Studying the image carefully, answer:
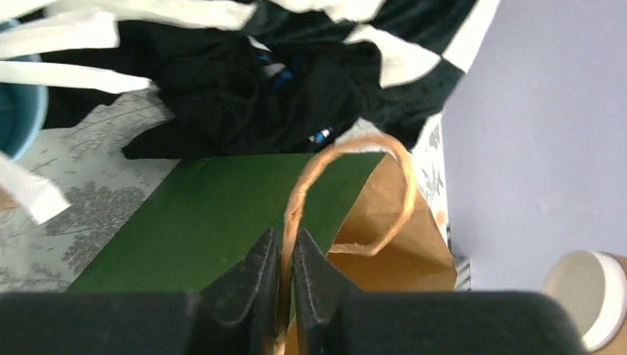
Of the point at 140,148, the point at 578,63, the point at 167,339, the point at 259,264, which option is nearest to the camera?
the point at 167,339

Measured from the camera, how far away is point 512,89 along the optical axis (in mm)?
737

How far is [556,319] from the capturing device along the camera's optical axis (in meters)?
0.03

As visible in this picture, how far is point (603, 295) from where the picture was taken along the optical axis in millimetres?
224

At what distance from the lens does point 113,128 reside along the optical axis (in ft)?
1.19

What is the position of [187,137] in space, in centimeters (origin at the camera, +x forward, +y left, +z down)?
(39.1, 12.8, -4.1)

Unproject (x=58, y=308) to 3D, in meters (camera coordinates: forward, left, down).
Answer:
(0.032, 0.022, 0.011)

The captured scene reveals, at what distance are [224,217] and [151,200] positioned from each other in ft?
0.46

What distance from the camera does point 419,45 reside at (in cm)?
44.7

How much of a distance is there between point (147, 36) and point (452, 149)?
69.4 cm

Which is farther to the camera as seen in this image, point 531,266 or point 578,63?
point 531,266

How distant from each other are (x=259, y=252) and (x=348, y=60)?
0.34m

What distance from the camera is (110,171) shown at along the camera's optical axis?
362 mm

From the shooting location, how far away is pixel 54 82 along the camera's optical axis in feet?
0.59

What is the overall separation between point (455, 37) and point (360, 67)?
14.3cm

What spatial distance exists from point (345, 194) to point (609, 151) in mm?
652

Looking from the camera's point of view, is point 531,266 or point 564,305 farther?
point 531,266

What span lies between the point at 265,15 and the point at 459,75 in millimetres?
333

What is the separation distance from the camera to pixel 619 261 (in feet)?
0.78

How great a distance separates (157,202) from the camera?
1.195 ft

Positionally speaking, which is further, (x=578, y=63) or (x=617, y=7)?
(x=578, y=63)

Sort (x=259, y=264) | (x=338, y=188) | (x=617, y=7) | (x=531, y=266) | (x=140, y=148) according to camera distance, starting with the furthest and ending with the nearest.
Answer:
1. (x=531, y=266)
2. (x=617, y=7)
3. (x=140, y=148)
4. (x=338, y=188)
5. (x=259, y=264)

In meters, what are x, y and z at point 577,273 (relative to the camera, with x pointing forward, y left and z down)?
(0.245, -0.160, 0.058)
